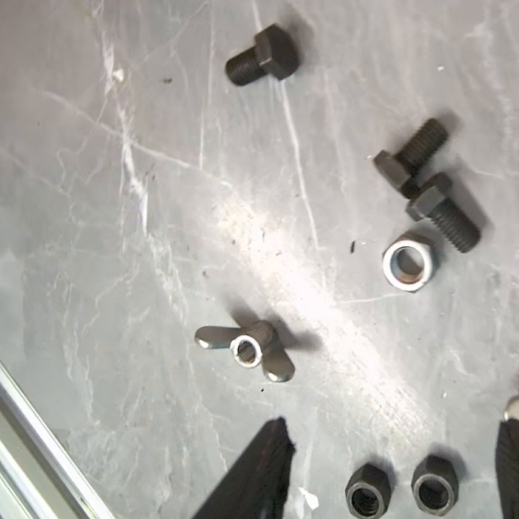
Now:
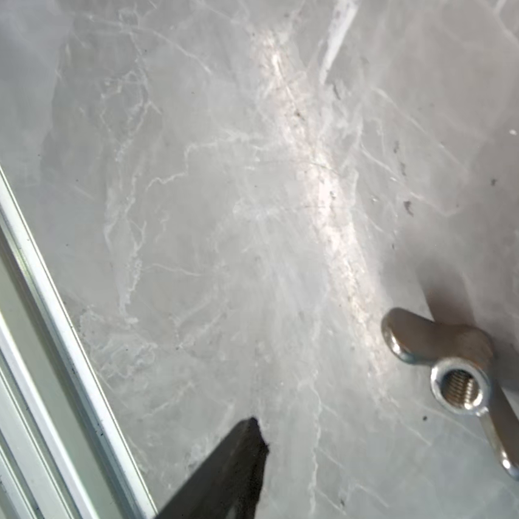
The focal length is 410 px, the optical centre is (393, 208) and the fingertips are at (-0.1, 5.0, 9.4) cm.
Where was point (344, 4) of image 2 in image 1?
[141, 194]
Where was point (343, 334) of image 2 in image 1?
[204, 362]
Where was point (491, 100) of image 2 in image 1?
[215, 206]
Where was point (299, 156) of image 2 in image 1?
[148, 275]
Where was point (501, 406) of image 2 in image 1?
[281, 356]
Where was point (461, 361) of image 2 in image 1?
[241, 336]
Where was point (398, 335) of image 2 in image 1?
[203, 338]
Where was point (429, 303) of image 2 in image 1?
[235, 320]
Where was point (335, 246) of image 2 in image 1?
[181, 314]
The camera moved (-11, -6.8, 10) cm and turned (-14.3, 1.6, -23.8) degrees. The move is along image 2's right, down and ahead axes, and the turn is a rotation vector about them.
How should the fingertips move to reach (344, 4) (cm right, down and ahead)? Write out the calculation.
In image 1: (141, 194)
Lens distortion: small
Without the rotation = (141, 194) rotated by (14.3, -1.6, 23.8) degrees = (157, -25)
Parallax in x = 157 - 344 = -187 px
Pixels from centre = 157 - 393 = -236 px
Depth = (focal length × move right - pixels from centre × move ahead) / parallax = (410 × (-11) - (-236) × 10) / (-187) = (-4510 - (-2360)) / (-187) = -2150 / (-187) = 11.5 cm
Right of the camera ≈ -1.4 cm
Down from the camera ≈ -5.4 cm
From the fingertips = (right, down, depth) - fingertips = (-1.4, -5.4, 11.5) - (-0.1, 5.0, 9.4) = (-1.3, -10.4, 2.1) cm
Between the fingers? no
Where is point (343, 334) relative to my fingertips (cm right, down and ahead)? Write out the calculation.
In image 1: (204, 362)
Lens distortion: small
Without the rotation = (204, 362) rotated by (14.3, -1.6, 23.8) degrees = (173, 170)
Parallax in x = 173 - 343 = -170 px
Pixels from centre = 173 - 393 = -220 px
Depth = (focal length × move right - pixels from centre × move ahead) / parallax = (410 × (-11) - (-220) × 10) / (-170) = (-4510 - (-2200)) / (-170) = -2310 / (-170) = 13.6 cm
Right of the camera ≈ -1.6 cm
Down from the camera ≈ 3.9 cm
From the fingertips = (right, down, depth) - fingertips = (-1.6, 3.9, 13.6) - (-0.1, 5.0, 9.4) = (-1.5, -1.1, 4.2) cm
Between the fingers? no
